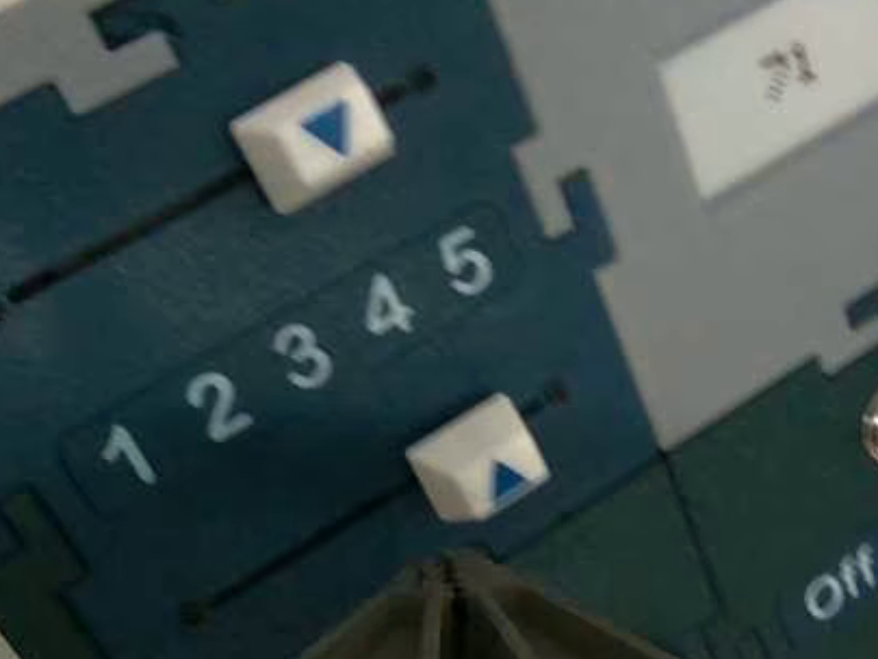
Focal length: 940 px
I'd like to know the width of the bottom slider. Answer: Approximately 0.019 meters
